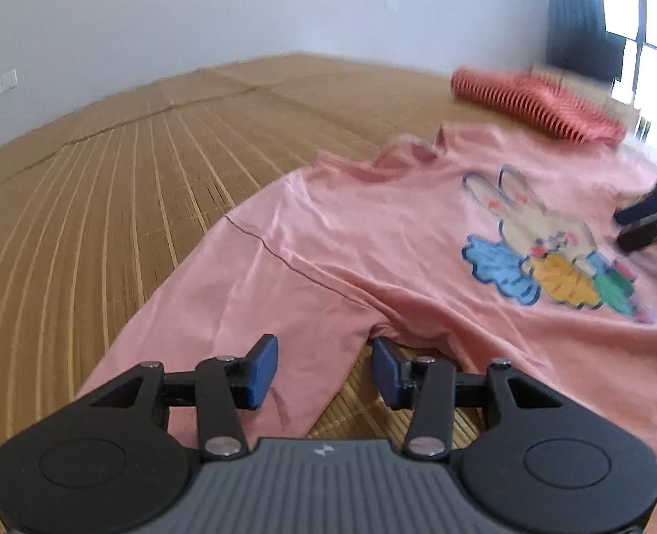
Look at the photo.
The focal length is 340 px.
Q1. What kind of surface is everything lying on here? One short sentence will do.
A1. Things are lying on a tan, woven mat with pale stripes.

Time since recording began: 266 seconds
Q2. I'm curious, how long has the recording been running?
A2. 266 seconds

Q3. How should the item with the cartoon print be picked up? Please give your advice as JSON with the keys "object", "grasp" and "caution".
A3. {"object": "pink shirt with a rabbit print", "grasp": "pinch a fold of the sleeve fabric between the fingers", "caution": "lift gently so the cloth does not stretch or snag"}

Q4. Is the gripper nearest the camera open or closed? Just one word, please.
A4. Open

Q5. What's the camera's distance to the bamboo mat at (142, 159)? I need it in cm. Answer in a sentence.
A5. Its depth is about 38.2 centimeters.

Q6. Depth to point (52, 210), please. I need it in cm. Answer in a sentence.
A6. It's about 30.0 centimeters away.

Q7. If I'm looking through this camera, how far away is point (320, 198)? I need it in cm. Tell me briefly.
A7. About 25.3 centimeters.

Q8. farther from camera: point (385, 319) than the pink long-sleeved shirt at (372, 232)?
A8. no

